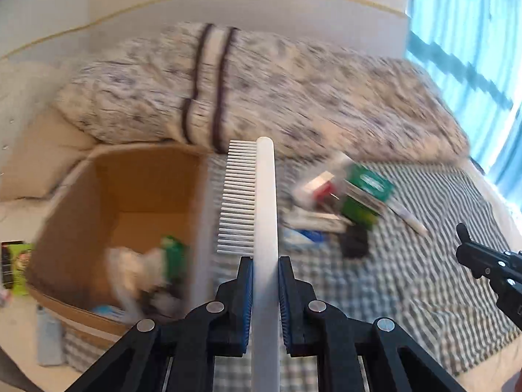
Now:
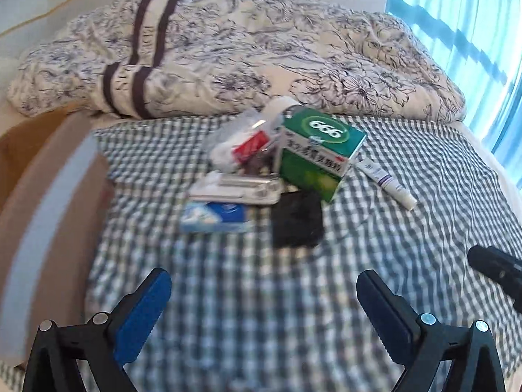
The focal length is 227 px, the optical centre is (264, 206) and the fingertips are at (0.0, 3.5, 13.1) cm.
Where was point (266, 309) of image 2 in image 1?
[341, 294]
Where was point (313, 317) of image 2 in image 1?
[367, 299]
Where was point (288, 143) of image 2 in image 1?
[348, 191]
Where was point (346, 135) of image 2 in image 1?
[384, 187]
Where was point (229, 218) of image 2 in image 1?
[313, 240]
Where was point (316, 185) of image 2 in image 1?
[364, 219]
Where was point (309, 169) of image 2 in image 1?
[359, 208]
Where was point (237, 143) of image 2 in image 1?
[314, 189]
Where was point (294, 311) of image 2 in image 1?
[357, 295]
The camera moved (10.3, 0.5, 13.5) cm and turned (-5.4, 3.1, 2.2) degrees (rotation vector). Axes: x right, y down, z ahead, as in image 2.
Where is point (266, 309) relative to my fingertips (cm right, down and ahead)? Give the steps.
In image 1: (341, 294)
Lens distortion: too large to triangulate
Depth by eye ≈ 19.4 cm
Right of the camera ≈ 0.2 cm
Down from the camera ≈ 9.5 cm
From the fingertips = (right, down, depth) − fingertips = (0.2, 9.5, 19.4) − (0.0, 3.5, 13.1) = (0.2, 6.0, 6.3) cm
Between the fingers? no
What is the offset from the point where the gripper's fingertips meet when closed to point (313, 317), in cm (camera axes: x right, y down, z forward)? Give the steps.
In image 1: (367, 299)
Lens distortion: too large to triangulate
Depth by eye ≈ 18.9 cm
Right of the camera ≈ 4.6 cm
Down from the camera ≈ 10.3 cm
From the fingertips = (right, down, depth) − fingertips = (4.6, 10.3, 18.9) − (0.0, 3.5, 13.1) = (4.6, 6.8, 5.8) cm
Between the fingers? no
